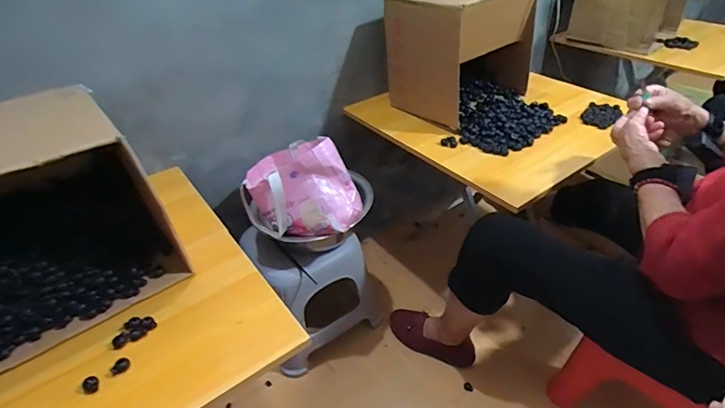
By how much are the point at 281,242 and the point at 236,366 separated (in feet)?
1.341

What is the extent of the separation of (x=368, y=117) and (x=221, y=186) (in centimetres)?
41.1

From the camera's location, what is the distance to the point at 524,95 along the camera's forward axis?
1154mm

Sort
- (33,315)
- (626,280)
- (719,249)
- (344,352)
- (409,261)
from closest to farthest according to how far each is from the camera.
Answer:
(719,249) < (33,315) < (626,280) < (344,352) < (409,261)

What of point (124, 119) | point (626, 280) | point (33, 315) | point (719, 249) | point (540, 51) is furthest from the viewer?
point (540, 51)

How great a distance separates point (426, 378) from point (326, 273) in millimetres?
360

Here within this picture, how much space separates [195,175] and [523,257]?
0.741 meters

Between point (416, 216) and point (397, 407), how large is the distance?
633 mm

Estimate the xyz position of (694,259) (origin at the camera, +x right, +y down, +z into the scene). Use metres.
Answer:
(0.449, 0.075, 0.555)

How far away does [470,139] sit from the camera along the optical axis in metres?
1.000

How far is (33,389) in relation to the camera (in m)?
0.547

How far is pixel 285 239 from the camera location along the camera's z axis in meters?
0.945

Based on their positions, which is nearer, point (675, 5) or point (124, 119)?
point (124, 119)

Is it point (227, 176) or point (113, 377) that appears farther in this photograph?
point (227, 176)

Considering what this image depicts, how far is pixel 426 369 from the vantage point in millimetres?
1057

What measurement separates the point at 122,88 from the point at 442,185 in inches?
36.58

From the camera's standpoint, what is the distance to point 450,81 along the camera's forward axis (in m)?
1.000

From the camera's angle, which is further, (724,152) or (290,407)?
(290,407)

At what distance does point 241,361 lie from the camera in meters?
0.565

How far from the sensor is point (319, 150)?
90.8cm

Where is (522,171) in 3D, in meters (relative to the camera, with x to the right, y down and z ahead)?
(0.344, -0.069, 0.901)

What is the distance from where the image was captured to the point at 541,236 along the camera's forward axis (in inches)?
33.02

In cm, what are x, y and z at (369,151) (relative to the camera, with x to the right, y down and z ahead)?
(2.4, -16.2, 132.2)
